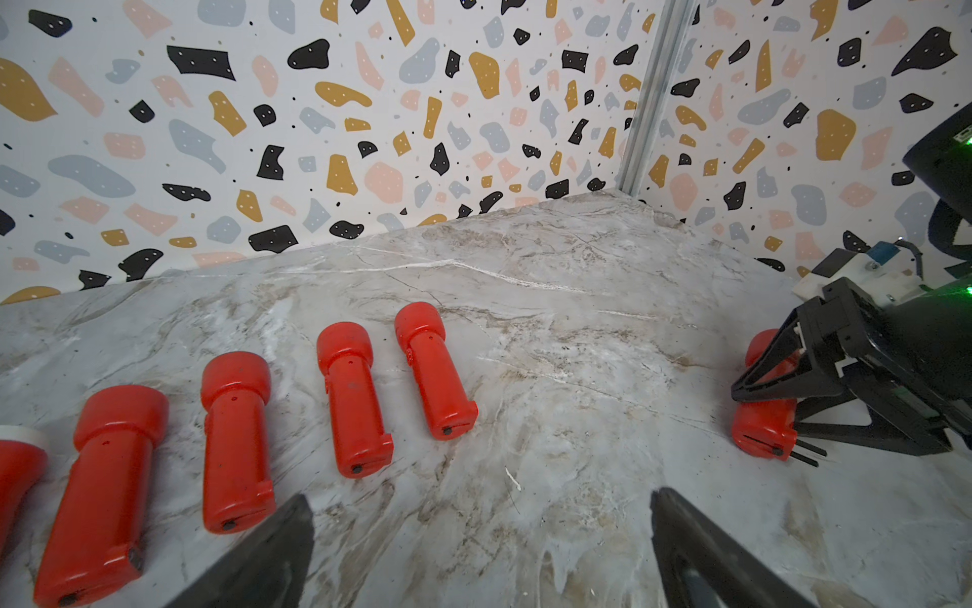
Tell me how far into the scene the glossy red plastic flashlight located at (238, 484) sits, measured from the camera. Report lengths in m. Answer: 0.208 meters
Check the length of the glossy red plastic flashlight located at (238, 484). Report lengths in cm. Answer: 12.1 centimeters
